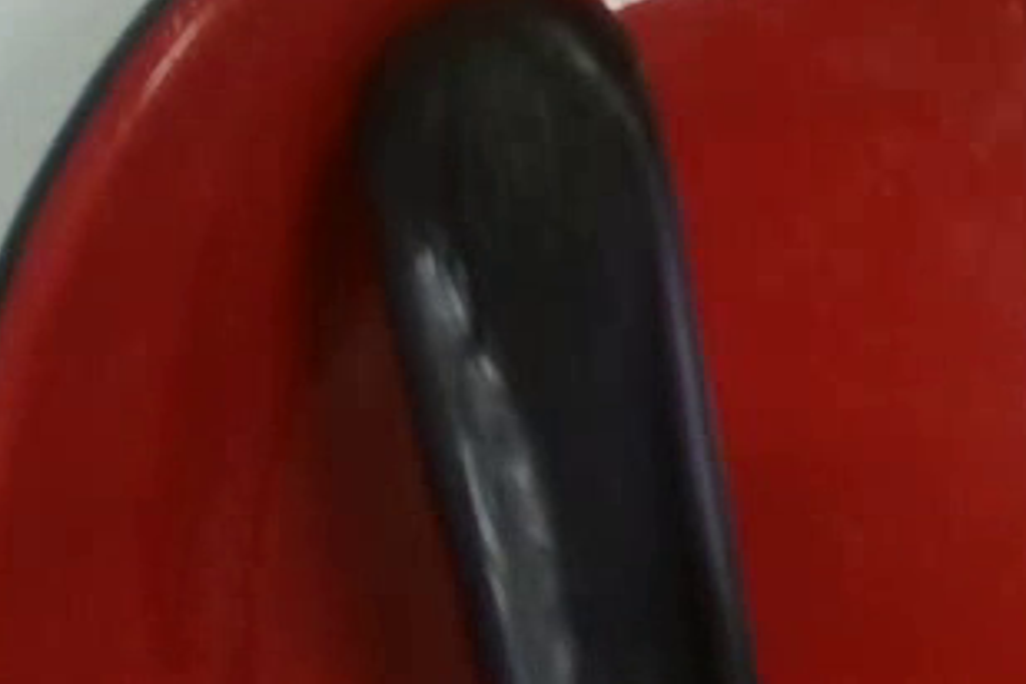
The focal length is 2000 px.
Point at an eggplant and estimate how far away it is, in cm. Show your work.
Location: (579, 632)
Opposite edges: (472, 596), (733, 543)
Size in the image = sqrt((733 - 472)^2 + (596 - 543)^2) = 266 px
Actual size ≈ 3.3 cm
Distance = focal length * actual size / size in the image = 2000 * 3.3 / 266 = 24.8 cm
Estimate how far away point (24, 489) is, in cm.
25.8
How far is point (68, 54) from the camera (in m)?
0.28
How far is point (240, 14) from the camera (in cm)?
25.5
